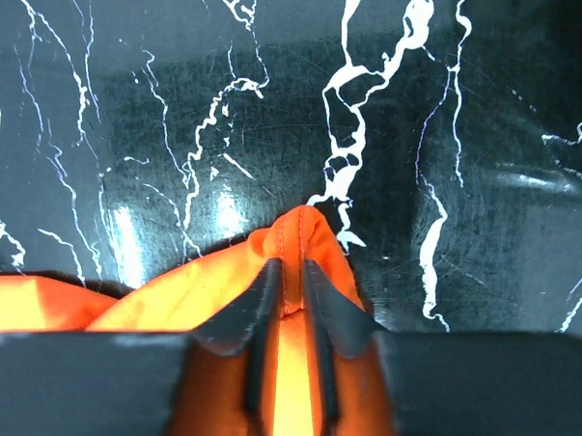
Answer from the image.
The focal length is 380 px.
- farther one between the spot at pixel (124,212) and the spot at pixel (100,343): spot at pixel (124,212)
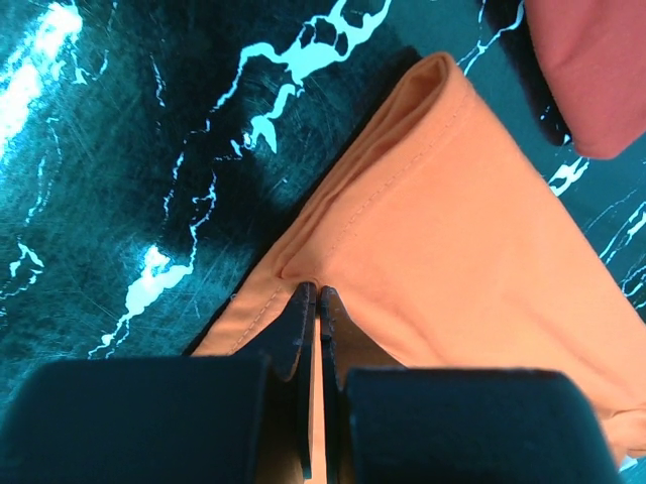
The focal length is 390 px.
- farther one between the spot at pixel (405,315) and the spot at pixel (489,128): spot at pixel (405,315)
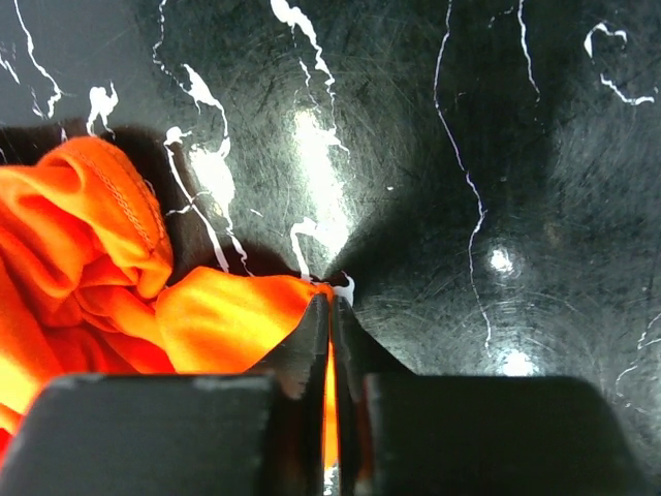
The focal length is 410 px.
- farther one between the spot at pixel (295,86) and the spot at pixel (275,321): spot at pixel (275,321)
